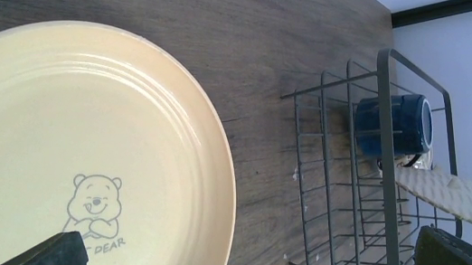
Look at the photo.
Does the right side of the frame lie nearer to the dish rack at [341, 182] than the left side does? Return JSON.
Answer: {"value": "yes"}
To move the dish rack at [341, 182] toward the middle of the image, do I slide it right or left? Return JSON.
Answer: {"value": "left"}
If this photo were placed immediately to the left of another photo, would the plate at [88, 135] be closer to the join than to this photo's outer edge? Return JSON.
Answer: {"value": "no"}
